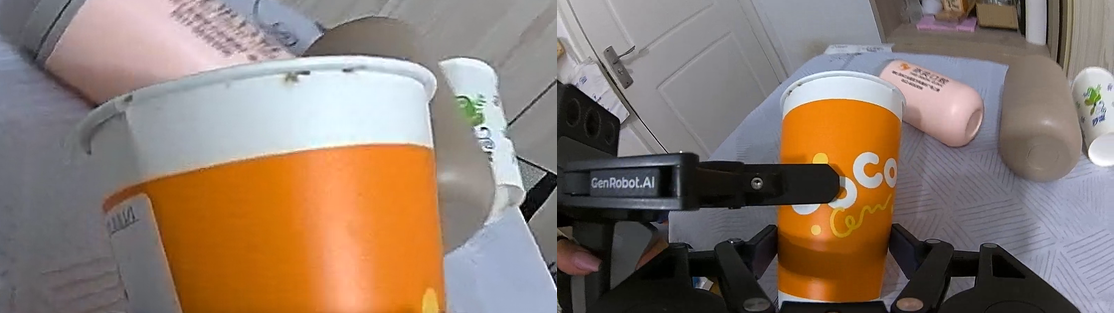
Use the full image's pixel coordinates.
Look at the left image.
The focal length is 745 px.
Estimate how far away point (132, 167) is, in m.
0.132
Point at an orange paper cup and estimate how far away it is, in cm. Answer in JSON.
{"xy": [299, 303], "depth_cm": 12.5}
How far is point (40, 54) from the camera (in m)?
0.269
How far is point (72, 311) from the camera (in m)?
0.221
